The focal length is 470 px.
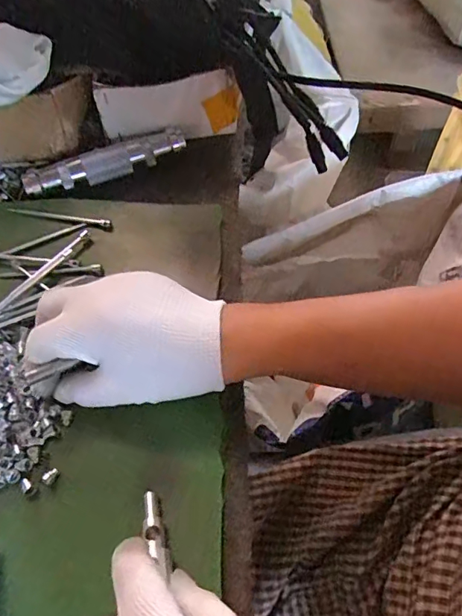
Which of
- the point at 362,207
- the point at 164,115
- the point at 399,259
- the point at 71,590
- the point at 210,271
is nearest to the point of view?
the point at 71,590

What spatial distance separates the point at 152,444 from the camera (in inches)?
11.66

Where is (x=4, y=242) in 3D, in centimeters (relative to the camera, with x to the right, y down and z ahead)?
(-18.1, -5.3, 37.8)

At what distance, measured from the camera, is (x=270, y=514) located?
379mm

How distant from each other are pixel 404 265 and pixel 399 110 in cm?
57.8

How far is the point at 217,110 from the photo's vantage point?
0.426 m

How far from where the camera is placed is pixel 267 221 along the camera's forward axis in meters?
0.634

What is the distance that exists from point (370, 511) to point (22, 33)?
0.459 meters

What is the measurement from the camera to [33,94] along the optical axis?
1.240ft

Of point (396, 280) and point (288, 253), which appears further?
point (396, 280)

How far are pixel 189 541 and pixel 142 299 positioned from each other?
14.2 cm

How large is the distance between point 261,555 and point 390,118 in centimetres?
100.1

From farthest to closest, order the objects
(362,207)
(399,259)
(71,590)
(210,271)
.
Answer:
(399,259) → (362,207) → (210,271) → (71,590)

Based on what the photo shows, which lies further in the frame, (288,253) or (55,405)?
(288,253)

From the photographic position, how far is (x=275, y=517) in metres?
0.381

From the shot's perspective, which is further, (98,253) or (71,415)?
(98,253)

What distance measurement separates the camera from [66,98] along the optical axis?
1.272ft

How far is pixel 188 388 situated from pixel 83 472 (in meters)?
0.087

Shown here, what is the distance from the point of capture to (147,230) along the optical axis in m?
0.388

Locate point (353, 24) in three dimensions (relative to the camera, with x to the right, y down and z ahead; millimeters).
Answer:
(313, -723, 1208)

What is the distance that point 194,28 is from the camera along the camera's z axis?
37.5cm

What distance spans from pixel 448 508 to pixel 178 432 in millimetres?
212

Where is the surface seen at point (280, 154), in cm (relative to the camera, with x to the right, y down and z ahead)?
(6.9, -21.2, 65.7)
